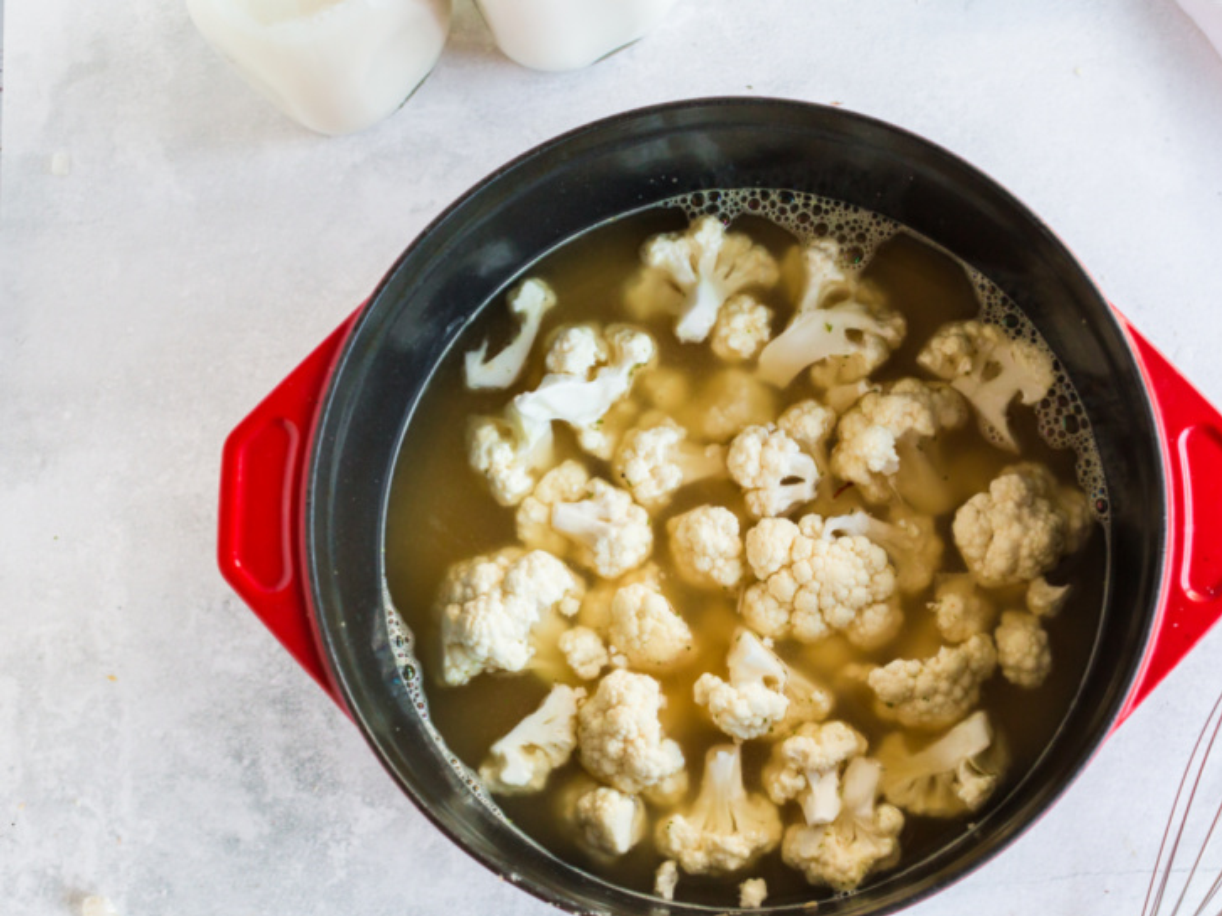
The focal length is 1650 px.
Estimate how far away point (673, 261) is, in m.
0.569
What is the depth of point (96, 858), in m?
0.574
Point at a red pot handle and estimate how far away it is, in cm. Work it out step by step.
Location: (1197, 518)
Edges: (1127, 716), (1197, 390)
Apparent size = √((1197 − 1127)² + (716 − 390)²) = 333 px
Real size ≈ 10.3 cm
Depth = focal length × real size ÷ apparent size = 1650 × 10.3 ÷ 333 = 51.0 cm
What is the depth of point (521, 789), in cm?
55.2
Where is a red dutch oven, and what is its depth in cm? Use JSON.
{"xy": [614, 175], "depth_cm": 55.0}
